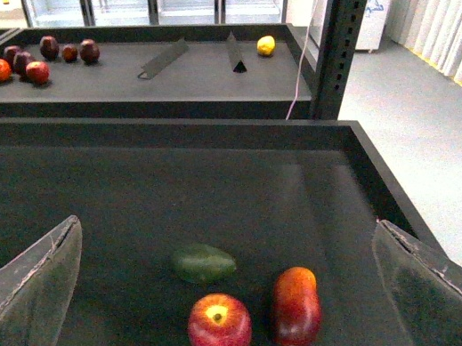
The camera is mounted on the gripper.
### In 'from the camera, the elongated red-orange fruit seen at column 295, row 311 is on the ___ of the apple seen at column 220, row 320', which option is incorrect, left or right?
left

### Using only one horizontal arrow key, which one, right or left, walks a crosshair from the apple onto the elongated red-orange fruit seen at column 295, row 311?
right

